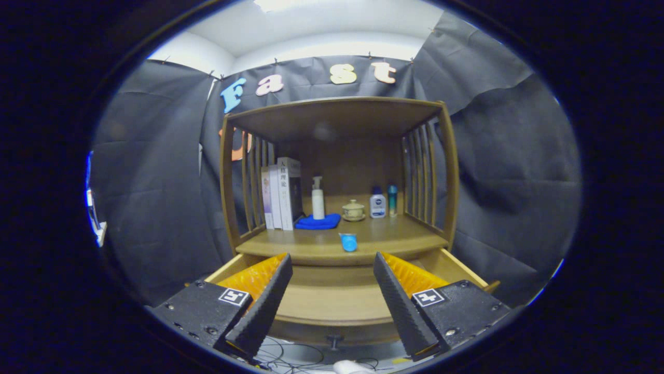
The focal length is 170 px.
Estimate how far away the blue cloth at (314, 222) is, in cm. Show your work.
Real span ≈ 15.4 cm
Endpoints: (296, 224), (340, 220)
Span in the image = sqrt((340 - 296)^2 + (224 - 220)^2) = 44 px
Distance from the camera = focal length * real span / span in the image = 170 * 15.4 / 44 = 59.5 cm
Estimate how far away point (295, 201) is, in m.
0.584
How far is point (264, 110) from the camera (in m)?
0.342
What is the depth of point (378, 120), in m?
0.462
